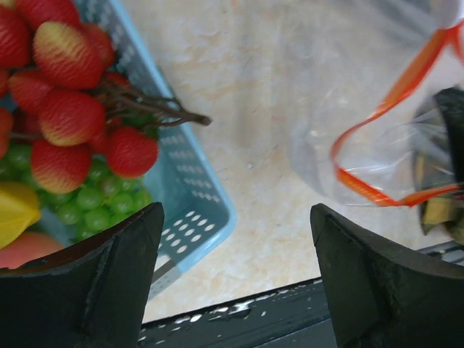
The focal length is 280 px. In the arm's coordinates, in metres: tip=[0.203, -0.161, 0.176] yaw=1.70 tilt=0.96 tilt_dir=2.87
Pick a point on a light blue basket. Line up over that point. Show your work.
Light blue basket: at (183, 181)
Spot straight below the gripper: (164, 190)
Error right in the picture ≈ 0.016 m
Error up in the picture ≈ 0.010 m
Picture right, in the arm's axes = (cos(yaw), sin(yaw)) = (cos(1.70), sin(1.70)) = (-0.129, 0.992)
Picture up, in the arm's axes = (-sin(yaw), cos(yaw)) = (-0.992, -0.129)
Move = error right × picture right + error up × picture up = 0.016 × (-0.129, 0.992) + 0.010 × (-0.992, -0.129) = (-0.012, 0.015) m
New position = tip + move = (0.203, -0.161) + (-0.012, 0.015) = (0.191, -0.146) m
Length of the move = √((-0.012)² + 0.015²) = 0.019 m
Already lined up (within 0.02 m)? 0.019 < 0.02, so yes
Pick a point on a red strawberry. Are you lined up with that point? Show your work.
Red strawberry: at (60, 168)
Spot straight below the gripper: (164, 190)
Error right in the picture ≈ -0.087 m
Error up in the picture ≈ 0.023 m
Picture right, in the arm's axes = (cos(yaw), sin(yaw)) = (cos(1.70), sin(1.70)) = (-0.129, 0.992)
Picture up, in the arm's axes = (-sin(yaw), cos(yaw)) = (-0.992, -0.129)
Move = error right × picture right + error up × picture up = -0.087 × (-0.129, 0.992) + 0.023 × (-0.992, -0.129) = (-0.012, -0.089) m
New position = tip + move = (0.203, -0.161) + (-0.012, -0.089) = (0.191, -0.250) m
Length of the move = √((-0.012)² + (-0.089)²) = 0.090 m
Lined up (within 0.02 m)? 0.090 ≥ 0.02, so no
